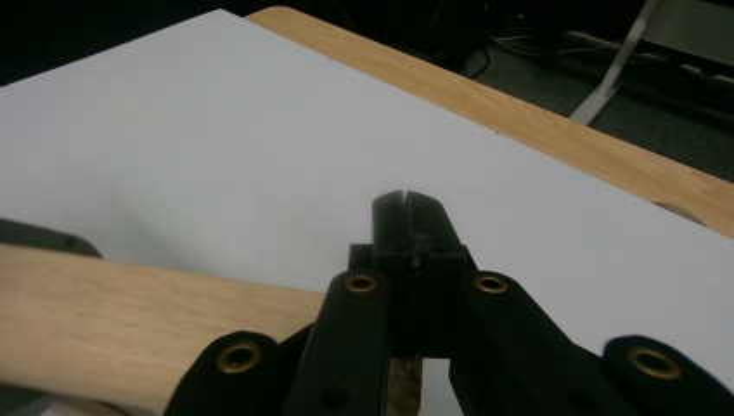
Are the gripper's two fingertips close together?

Yes, the two fingertips are nearly touching.

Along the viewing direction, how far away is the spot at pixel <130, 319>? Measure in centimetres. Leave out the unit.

9

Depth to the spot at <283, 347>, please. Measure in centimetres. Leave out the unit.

6

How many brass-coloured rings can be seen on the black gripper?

Four

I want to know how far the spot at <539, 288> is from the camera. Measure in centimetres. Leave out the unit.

23

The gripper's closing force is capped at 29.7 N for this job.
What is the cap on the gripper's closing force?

29.7 N

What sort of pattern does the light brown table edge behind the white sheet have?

Wood grain

